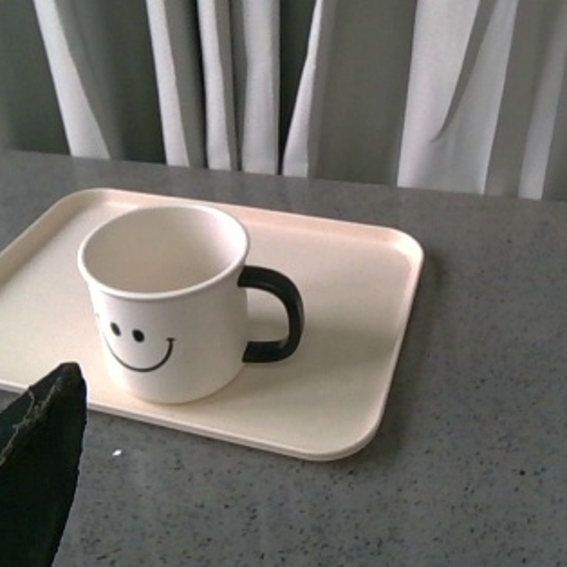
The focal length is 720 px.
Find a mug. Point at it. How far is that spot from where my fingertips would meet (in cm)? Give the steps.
Where the fingertips would meet: at (382, 388), depth ≈ 10.0 cm
Mug: at (167, 273), depth ≈ 46.1 cm
Forward = object depth − fingertip depth = 46.1 − 10.0 = 36.1 cm
Right of the fingertips ≈ -10.9 cm
Down from the fingertips ≈ 0.7 cm
Distance = √(forward² + right² + down²) = √(36.1² + (-10.9)² + 0.7²) = 37.7 cm
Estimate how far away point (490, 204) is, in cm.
61.8
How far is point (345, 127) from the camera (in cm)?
64.1
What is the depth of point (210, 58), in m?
0.608
